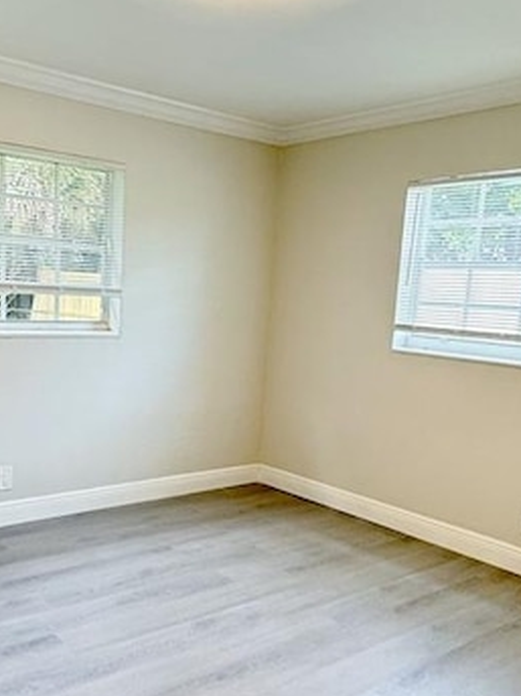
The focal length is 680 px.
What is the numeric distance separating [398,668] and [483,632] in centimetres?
56

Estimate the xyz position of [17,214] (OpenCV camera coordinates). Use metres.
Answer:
(-1.35, -0.71, 3.67)

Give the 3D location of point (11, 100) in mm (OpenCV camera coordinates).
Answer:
(-1332, -1280, 3573)

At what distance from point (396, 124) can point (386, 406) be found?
167cm

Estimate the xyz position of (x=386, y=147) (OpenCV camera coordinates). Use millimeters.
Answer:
(718, -1177, 4317)

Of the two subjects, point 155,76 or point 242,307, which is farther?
point 242,307

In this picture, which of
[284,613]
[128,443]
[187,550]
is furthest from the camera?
[128,443]

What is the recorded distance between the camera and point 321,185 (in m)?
4.68

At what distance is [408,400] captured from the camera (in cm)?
416

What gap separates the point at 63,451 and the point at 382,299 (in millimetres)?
2147

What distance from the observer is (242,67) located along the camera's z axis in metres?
3.48

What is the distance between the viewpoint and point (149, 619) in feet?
9.00

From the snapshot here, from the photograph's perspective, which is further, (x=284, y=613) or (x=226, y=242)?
(x=226, y=242)

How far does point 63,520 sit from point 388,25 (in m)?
3.01

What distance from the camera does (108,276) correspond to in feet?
13.4

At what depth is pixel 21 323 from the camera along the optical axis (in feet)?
12.2

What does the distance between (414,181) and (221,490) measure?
2372 millimetres

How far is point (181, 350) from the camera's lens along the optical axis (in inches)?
177

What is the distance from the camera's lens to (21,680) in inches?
87.5

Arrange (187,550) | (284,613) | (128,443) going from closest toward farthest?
(284,613) → (187,550) → (128,443)

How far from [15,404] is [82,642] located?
1.61 metres

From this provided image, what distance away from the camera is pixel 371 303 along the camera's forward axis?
4365 millimetres
